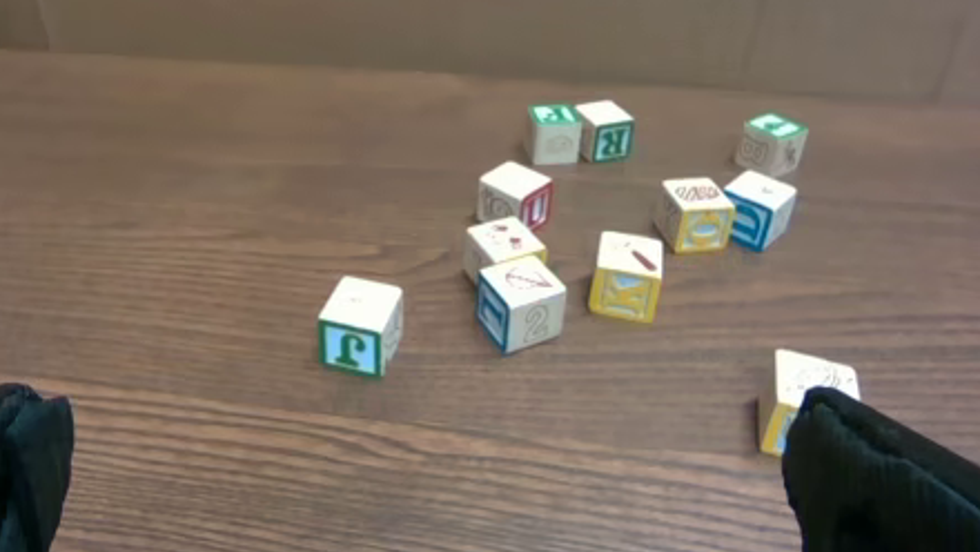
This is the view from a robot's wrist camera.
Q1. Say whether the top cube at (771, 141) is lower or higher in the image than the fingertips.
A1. The top cube at (771, 141) is higher in the image.

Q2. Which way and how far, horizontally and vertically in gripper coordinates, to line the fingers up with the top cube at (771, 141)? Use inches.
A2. Go 9.2 in to the right and 4.4 in down.

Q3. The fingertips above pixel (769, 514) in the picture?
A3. Yes.

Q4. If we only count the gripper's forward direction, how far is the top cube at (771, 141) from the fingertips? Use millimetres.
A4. Approximately 351 mm.

